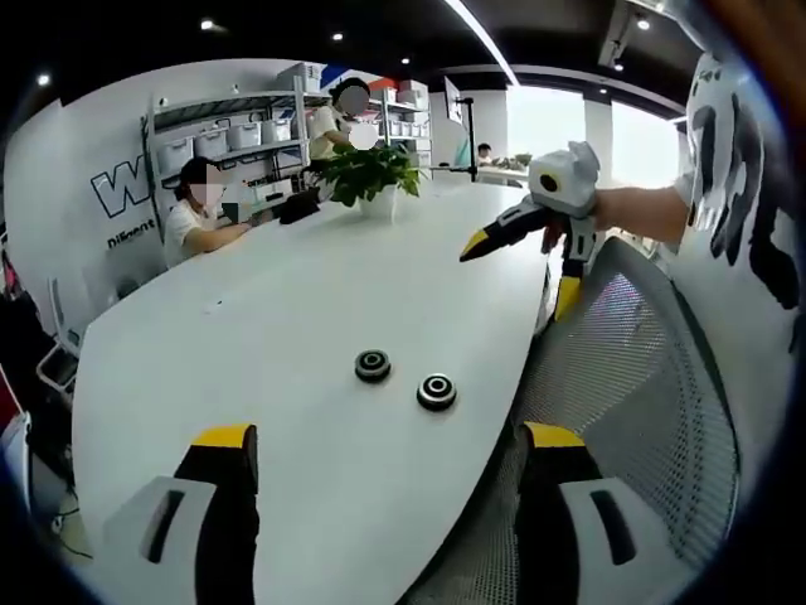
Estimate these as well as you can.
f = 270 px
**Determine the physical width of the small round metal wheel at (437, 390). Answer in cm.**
4.2 centimeters

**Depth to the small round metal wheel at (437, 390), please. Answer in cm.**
27.5 centimeters

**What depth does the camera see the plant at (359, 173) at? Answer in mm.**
811 millimeters

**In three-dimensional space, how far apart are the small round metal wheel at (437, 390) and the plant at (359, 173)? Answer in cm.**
78.1 centimeters

